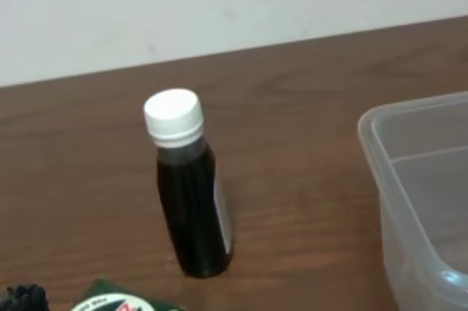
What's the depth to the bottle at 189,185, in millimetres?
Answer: approx. 298 millimetres
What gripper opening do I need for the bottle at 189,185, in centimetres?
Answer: approx. 3.3 centimetres
